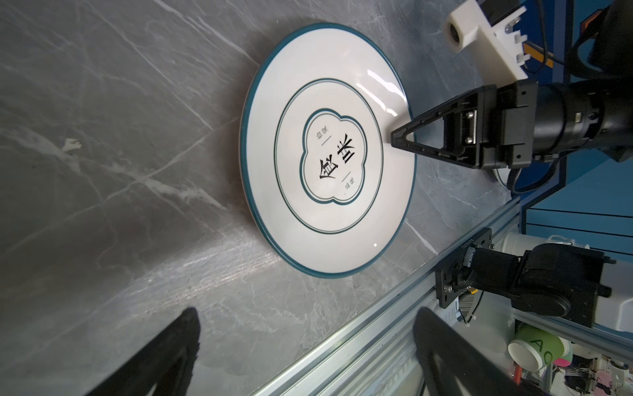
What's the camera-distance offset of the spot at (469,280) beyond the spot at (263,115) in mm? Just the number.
192
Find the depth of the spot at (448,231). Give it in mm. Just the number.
357
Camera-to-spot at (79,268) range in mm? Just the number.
121
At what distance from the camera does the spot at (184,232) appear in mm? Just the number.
148
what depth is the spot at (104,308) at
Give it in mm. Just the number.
128
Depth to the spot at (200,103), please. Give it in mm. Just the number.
149
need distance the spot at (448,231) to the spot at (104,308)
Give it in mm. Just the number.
413
